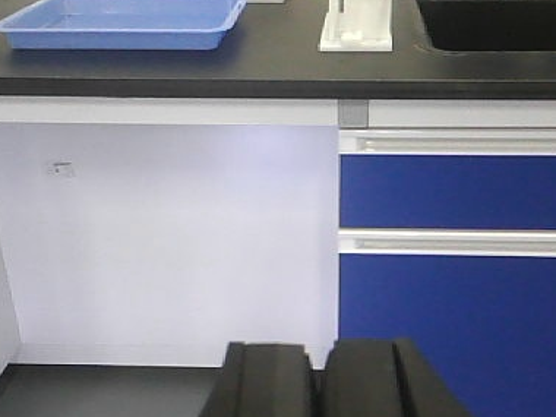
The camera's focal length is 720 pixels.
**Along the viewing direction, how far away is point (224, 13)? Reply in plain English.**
Close to 1.19 m.

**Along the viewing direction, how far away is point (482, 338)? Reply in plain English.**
Close to 1.03 m.

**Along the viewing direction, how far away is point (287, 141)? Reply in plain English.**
Close to 1.32 m.

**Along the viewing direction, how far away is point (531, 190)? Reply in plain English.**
Close to 0.93 m.

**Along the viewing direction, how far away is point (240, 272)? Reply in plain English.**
Close to 1.45 m.

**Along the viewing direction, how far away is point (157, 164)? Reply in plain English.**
Close to 1.37 m.

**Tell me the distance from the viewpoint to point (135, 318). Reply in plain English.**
Roughly 1.53 m.

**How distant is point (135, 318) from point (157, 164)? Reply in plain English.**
About 0.36 m apart.

